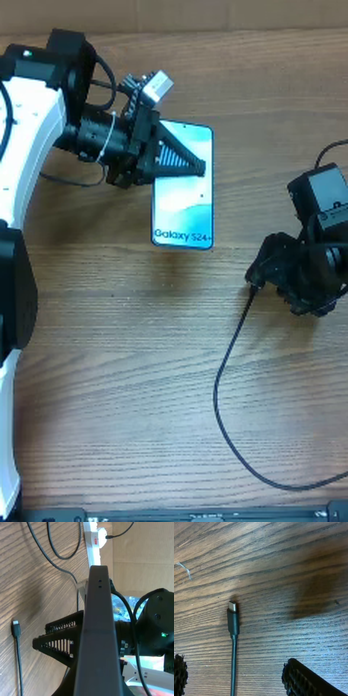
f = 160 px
**Question:** Let me know the depth of the surface at (286, 564). Report lengths in centimeters. Digits only.
**Answer:** 10.6

**Question:** Is the surface at (216, 591) less than 6 centimetres out from the lens? (Y/N)
**Answer:** N

**Question:** In terms of distance from the camera, by what margin does the surface at (343, 643) exceed the surface at (309, 537) in centimeters? Digits only.
**Answer:** 2.3

**Question:** Please compute the straight-line distance between the surface at (345, 600) and the surface at (286, 564). Report lengths in centimeters. Digits only.
**Answer:** 4.4

**Question:** If I'm looking through this camera, how far away is the surface at (192, 609) in centimeters? Digits only.
**Answer:** 13.9

